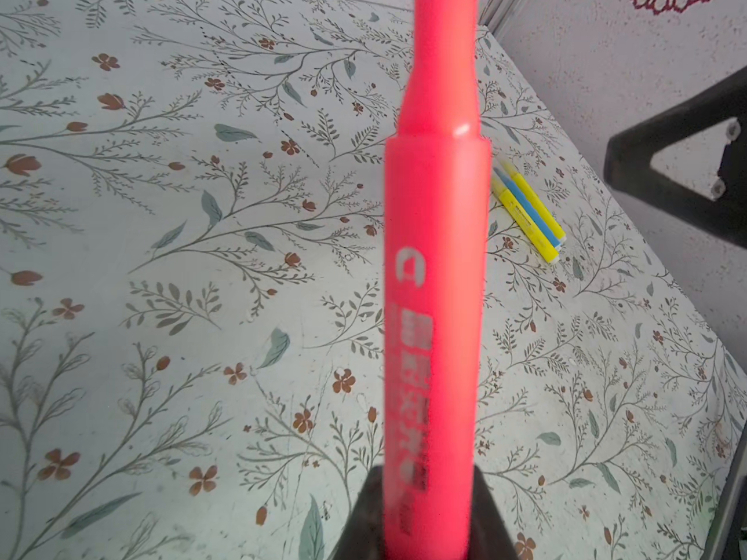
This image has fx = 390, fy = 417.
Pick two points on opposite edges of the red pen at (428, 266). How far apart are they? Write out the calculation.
Actual size ≈ 1.4 cm
Edge pixels: (385, 266), (484, 266)
Size in pixels = 484 − 385 = 99 px
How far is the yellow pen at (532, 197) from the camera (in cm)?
48.7
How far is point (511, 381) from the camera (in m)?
0.343
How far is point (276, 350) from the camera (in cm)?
25.8
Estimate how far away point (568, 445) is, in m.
0.339
